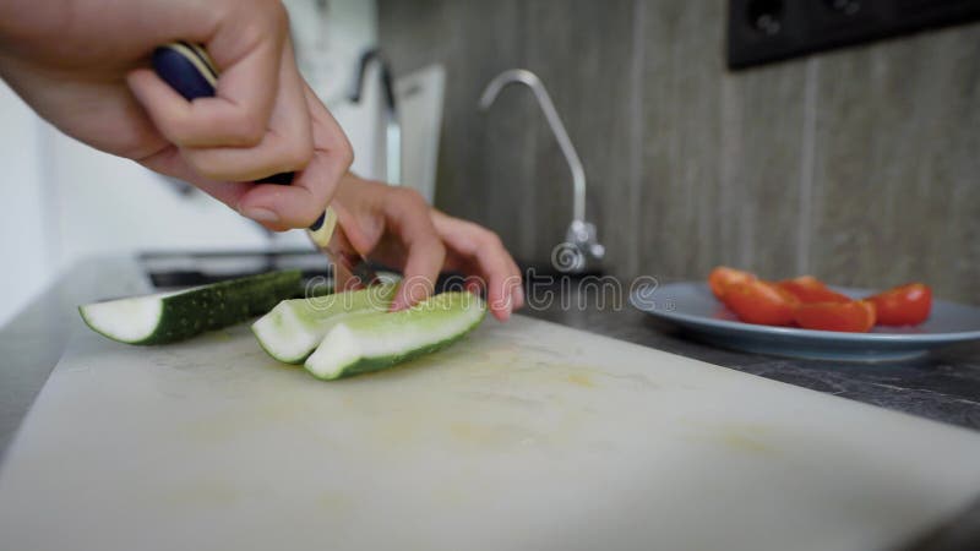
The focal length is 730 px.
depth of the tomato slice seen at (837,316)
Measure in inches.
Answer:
16.1
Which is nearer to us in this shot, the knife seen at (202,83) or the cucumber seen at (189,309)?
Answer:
knife
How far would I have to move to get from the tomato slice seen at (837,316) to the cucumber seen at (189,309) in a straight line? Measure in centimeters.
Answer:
36.9
